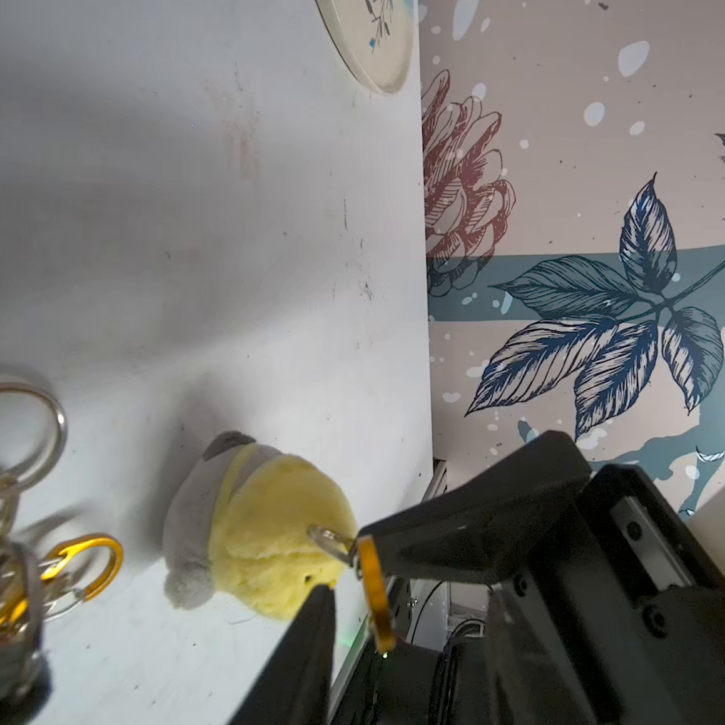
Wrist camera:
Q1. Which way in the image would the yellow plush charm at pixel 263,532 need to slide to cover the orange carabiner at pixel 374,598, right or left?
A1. right

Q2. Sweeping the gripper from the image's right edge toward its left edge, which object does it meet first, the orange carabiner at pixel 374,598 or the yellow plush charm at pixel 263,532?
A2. the orange carabiner

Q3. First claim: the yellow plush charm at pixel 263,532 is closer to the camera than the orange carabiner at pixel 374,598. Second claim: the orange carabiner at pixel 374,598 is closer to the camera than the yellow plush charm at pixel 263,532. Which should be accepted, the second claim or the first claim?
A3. the second claim

